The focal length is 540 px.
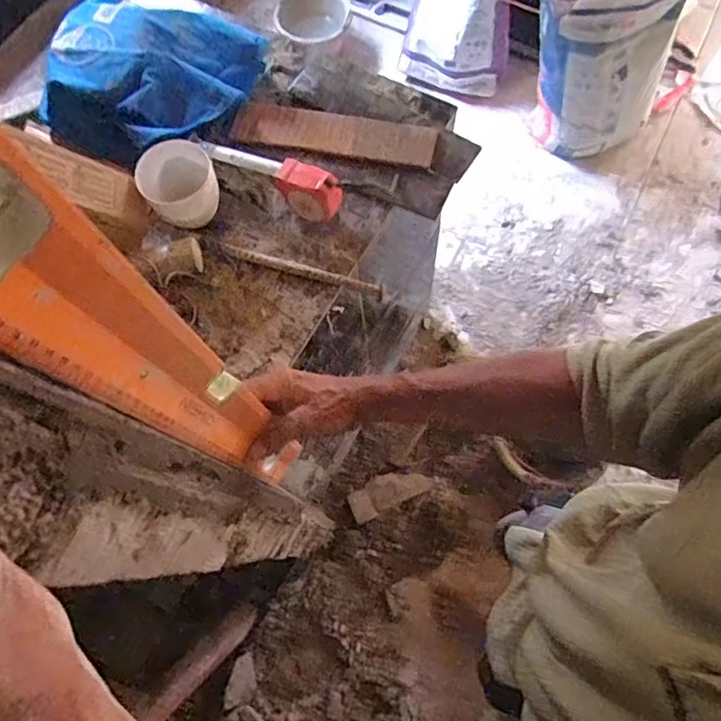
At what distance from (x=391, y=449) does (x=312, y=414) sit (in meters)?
0.907

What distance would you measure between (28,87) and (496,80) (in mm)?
1319

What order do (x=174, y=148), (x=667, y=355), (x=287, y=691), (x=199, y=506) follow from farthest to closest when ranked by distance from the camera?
(x=287, y=691), (x=174, y=148), (x=199, y=506), (x=667, y=355)

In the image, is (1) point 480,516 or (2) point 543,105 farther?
(2) point 543,105

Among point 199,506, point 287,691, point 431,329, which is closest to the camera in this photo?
point 199,506

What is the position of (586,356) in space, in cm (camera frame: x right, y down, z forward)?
(18.5, -0.3, 44.2)

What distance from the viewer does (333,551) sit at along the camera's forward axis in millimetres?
1296

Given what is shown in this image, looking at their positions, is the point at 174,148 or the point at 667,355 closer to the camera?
the point at 667,355

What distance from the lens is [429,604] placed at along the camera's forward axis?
1.252 metres

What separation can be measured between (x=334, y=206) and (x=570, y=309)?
1.026 m

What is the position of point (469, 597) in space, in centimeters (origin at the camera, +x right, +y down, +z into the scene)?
(25.2, 54.6, 124.4)

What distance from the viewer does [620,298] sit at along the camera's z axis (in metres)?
1.524

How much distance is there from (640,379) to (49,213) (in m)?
0.366

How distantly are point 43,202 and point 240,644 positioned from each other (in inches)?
50.52

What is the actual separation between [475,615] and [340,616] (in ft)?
1.019

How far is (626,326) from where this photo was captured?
148.9cm

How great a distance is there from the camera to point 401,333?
1.476 metres

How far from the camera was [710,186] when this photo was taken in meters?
1.670

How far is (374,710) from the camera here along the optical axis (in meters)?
1.189

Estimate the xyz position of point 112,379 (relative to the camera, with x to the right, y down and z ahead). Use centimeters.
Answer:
(-12.3, 0.9, 26.7)

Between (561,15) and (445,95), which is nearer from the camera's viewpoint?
(561,15)

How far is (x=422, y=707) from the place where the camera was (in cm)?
118.8

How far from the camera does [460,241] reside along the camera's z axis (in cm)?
160.7
